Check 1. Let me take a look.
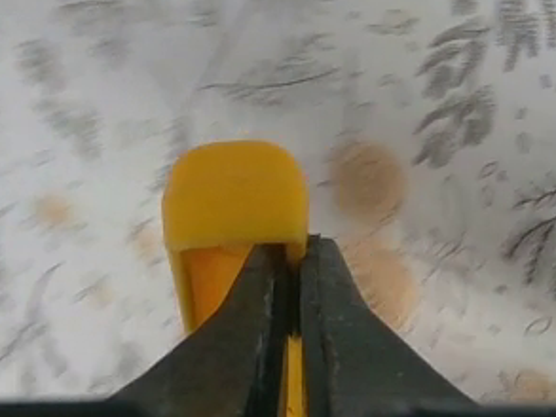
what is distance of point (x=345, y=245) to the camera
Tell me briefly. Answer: About 28.8 centimeters.
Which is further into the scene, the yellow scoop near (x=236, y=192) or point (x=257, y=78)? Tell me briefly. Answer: Point (x=257, y=78) is further.
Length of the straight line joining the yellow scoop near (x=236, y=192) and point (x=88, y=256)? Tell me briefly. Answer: Looks like 22.9 centimeters.
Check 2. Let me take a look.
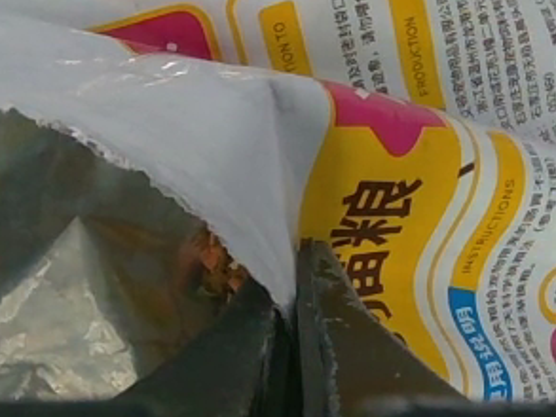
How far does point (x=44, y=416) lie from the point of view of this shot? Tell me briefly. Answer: Looks like 3.4 centimeters.
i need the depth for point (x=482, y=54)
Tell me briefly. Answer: About 19.7 centimeters.
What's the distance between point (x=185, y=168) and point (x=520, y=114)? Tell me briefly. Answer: ~11.0 centimeters
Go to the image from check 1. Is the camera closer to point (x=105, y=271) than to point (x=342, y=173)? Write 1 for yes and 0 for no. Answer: 0
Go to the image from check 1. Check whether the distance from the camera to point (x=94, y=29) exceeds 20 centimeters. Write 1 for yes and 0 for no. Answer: 1
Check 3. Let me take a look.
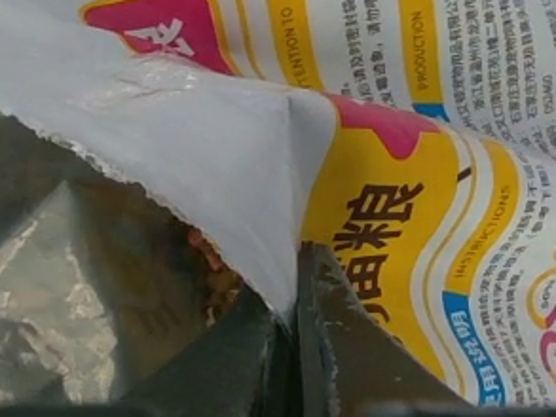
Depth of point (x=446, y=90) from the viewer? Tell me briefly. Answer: The depth is 20.1 centimeters.
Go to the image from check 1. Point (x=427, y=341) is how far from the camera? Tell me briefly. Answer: Around 28.9 centimeters.
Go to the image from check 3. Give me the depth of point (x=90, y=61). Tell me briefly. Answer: 14.9 centimeters, roughly.
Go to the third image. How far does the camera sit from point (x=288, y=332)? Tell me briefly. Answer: Depth: 10.9 centimeters.
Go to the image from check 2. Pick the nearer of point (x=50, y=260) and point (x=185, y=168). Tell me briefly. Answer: Point (x=185, y=168), by the look of it.
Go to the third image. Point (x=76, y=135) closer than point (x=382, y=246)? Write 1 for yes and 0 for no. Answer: 1
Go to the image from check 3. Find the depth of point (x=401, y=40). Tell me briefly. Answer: The depth is 19.5 centimeters.
